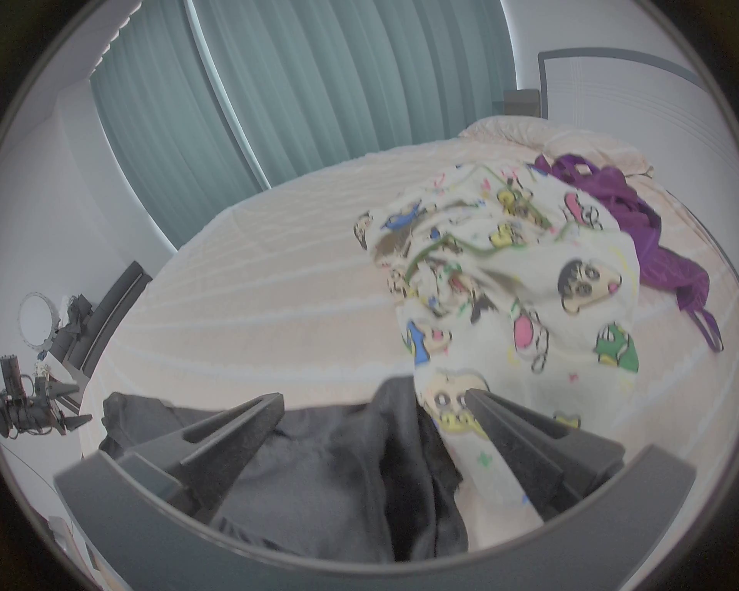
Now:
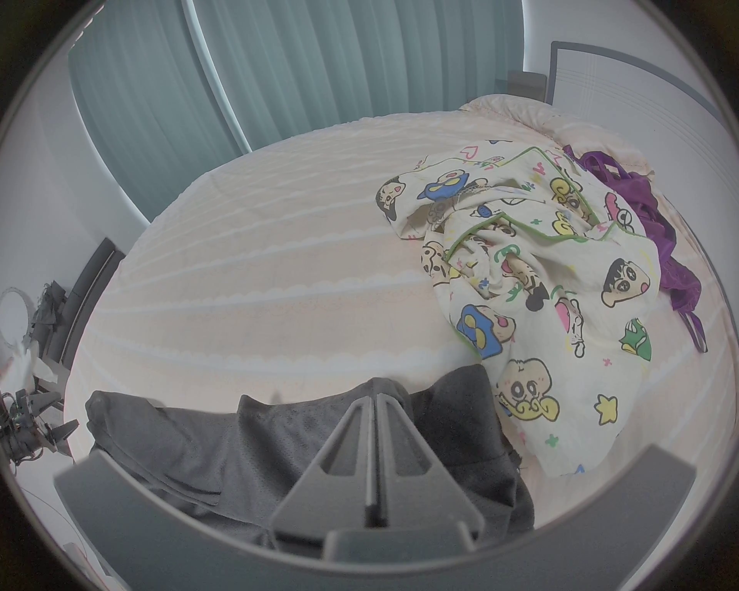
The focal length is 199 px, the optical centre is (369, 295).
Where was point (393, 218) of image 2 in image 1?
[365, 248]
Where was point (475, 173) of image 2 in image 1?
[427, 200]
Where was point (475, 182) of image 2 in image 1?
[425, 208]
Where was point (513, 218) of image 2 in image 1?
[456, 236]
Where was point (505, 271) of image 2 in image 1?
[457, 288]
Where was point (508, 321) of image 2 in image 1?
[443, 334]
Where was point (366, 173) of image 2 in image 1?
[359, 207]
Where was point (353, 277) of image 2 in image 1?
[331, 301]
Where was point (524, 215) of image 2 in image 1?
[466, 232]
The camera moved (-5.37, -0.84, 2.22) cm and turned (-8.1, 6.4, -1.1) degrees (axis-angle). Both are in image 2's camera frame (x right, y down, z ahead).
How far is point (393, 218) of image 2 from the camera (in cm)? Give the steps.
In image 1: (365, 248)
Lens distortion: small
With the camera's turn undone = (365, 248) rotated by (8.1, -6.4, 1.1) degrees = (343, 216)
Disparity in x = 343 − 393 = -50 px
Pixels from centre = 343 − 369 = -26 px
Depth = (focal length × move right − pixels from centre × move ahead) ÷ disparity = (199 × (-5.37) − (-26) × 2.22) ÷ (-50) = (-1068.63 − (-57.72)) ÷ (-50) = -1010.91 ÷ (-50) = 20.2 cm
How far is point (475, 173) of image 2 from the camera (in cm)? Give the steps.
In image 1: (427, 200)
Lens distortion: too large to triangulate
Estimated depth ≈ 14.6 cm
